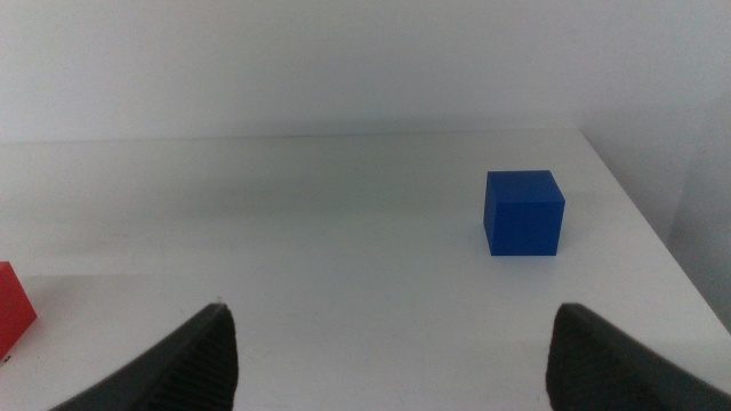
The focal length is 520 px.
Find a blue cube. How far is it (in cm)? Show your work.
Position in the image: (524, 214)
Opposite edges: (524, 170), (524, 255)
Span in the image = 255 - 170 = 85 px
Physical span ~ 6.9 cm
Depth = focal length * physical span / span in the image = 520 * 6.9 / 85 = 42.2 cm
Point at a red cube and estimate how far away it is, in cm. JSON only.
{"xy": [11, 307], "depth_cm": 34.7}
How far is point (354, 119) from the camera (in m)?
0.637
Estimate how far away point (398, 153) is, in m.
0.591
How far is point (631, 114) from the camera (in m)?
0.613
